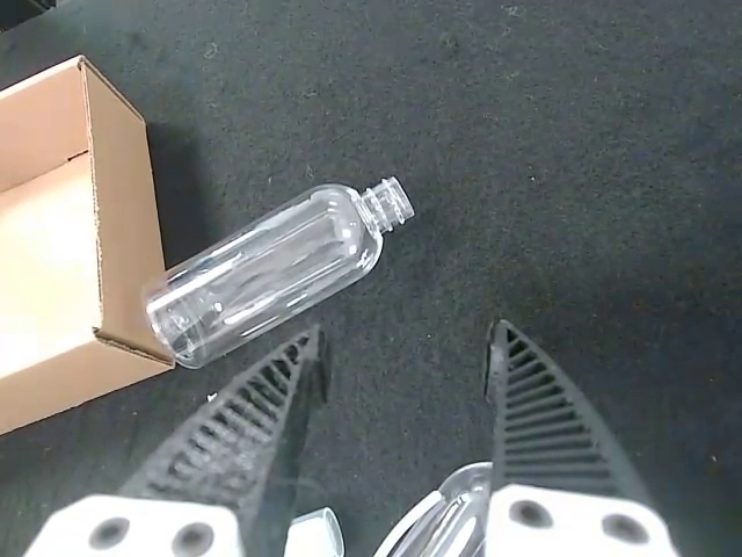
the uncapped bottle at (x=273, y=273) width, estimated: 4 centimeters
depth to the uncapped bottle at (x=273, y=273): 20 centimeters
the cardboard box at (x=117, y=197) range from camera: 23 centimeters
